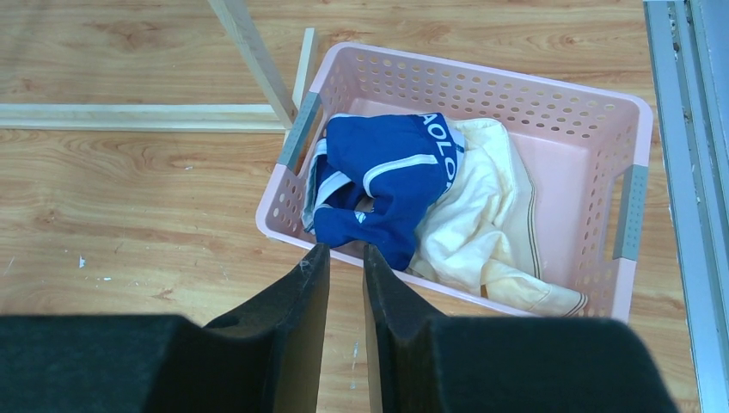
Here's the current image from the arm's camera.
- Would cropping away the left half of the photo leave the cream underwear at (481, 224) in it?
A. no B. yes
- B.
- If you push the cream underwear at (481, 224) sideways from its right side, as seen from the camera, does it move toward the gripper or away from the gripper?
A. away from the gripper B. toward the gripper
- B.
